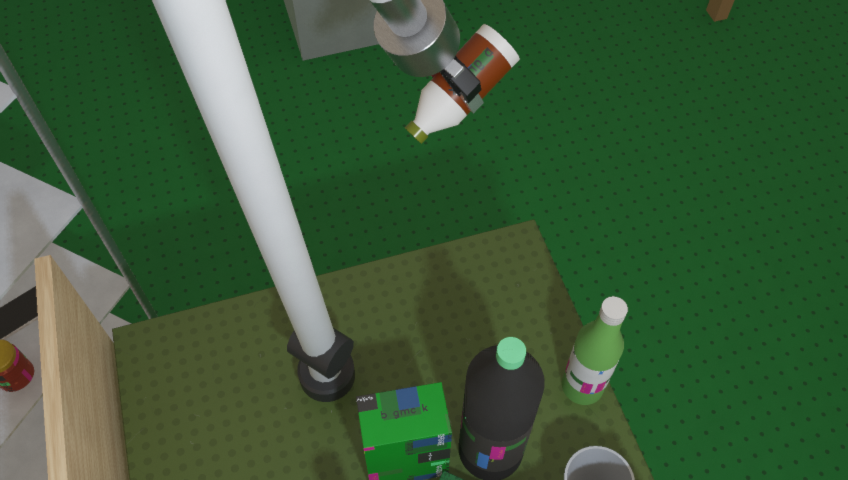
(1) the depth at pixel (221, 454)? Use m. Use a full sentence.
Solution: Measured from the camera, pixel (221, 454) is 1.116 m away.
(2) Depth estimate for pixel (378, 476), please. Use m. Use a full sentence.
Solution: The distance from the camera to pixel (378, 476) is 1.051 m.
(3) I need to know which of the bottle at (499, 409) and pixel (475, 457) is farther from the camera. Use a full sentence.
Solution: Of the bottle at (499, 409) and pixel (475, 457), the more distant from the viewpoint is pixel (475, 457).
(4) Between the box at (405, 433) and pixel (751, 100), what's closest to the camera? Use a full sentence.
Solution: When the box at (405, 433) and pixel (751, 100) are compared by distance to the camera, the closer is the box at (405, 433).
(5) What's the depth to pixel (308, 351)? Use m. Use a full sentence.
Solution: The distance from the camera to pixel (308, 351) comes out to 1.052 m.
(6) Find the depth of pixel (695, 208). Use m. Use a full sentence.
Solution: The picture puts pixel (695, 208) at a depth of 2.186 m.
(7) Distance from camera to pixel (351, 441): does it exceed 0.5 m?
Solution: Yes.
(8) What is the direct line distance between the bottle at (499, 409) and the box at (405, 433)? Use m. Use a full sentence.
Solution: The direct distance between the bottle at (499, 409) and the box at (405, 433) works out to 0.129 m.
